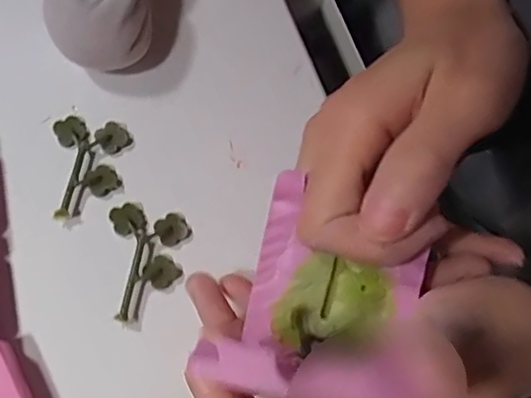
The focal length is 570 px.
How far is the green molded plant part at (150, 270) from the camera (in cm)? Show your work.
Edge pixels: (135, 203), (135, 321)
True size ~ 5.0 cm
Apparent size = 321 - 203 = 118 px
Depth = focal length * true size / apparent size = 570 * 5.0 / 118 = 24.2 cm
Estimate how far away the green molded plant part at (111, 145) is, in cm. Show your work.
Edge pixels: (74, 115), (74, 217)
True size ~ 4.5 cm
Apparent size = 217 - 115 = 102 px
Depth = focal length * true size / apparent size = 570 * 4.5 / 102 = 25.1 cm
